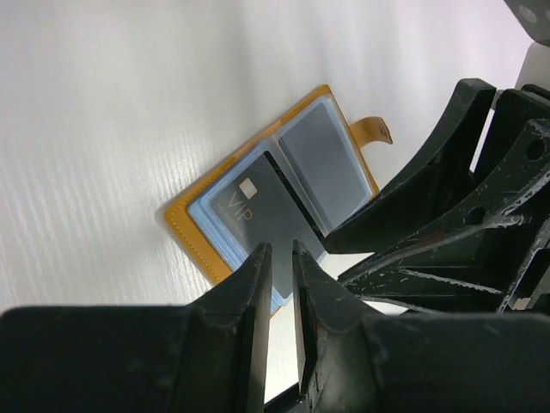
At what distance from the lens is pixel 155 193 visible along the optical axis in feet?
0.605

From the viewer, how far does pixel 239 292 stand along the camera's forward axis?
0.088 meters

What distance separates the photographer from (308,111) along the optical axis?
241mm

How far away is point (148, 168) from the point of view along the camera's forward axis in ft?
0.597

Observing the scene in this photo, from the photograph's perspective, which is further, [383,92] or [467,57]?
[467,57]

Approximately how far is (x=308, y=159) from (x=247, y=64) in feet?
0.245

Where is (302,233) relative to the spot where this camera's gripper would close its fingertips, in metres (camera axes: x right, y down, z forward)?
(0.015, 0.000, 0.088)

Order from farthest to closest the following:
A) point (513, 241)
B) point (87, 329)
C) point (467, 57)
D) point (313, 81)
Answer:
point (467, 57) → point (313, 81) → point (513, 241) → point (87, 329)

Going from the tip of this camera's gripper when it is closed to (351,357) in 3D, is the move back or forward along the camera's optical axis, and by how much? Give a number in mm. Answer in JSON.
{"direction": "back", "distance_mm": 109}

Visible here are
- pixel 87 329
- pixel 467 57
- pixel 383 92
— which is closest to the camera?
pixel 87 329

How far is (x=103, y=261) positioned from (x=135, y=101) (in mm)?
85

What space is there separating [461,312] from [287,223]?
0.114 m

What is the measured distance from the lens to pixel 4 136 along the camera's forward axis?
0.145m

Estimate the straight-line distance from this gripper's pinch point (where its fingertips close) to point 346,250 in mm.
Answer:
73

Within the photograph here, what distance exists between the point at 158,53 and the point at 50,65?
0.053m

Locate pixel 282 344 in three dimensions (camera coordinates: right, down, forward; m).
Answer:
(0.002, 0.099, 0.240)

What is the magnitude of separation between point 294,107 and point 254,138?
4.1 cm

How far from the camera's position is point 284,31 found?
0.766 feet

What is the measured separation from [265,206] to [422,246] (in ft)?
0.331

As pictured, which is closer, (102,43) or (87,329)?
(87,329)

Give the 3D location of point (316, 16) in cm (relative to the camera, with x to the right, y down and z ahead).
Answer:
(2.8, -14.3, 25.1)

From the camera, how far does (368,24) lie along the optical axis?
0.939 feet

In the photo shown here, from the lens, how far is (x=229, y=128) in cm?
21.0

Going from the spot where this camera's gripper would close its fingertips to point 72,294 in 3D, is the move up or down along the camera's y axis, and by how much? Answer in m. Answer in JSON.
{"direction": "down", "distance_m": 0.024}

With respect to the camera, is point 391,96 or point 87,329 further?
point 391,96

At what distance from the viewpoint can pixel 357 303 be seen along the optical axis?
0.264ft

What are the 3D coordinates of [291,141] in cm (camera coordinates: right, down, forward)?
(0.8, -4.5, 23.1)
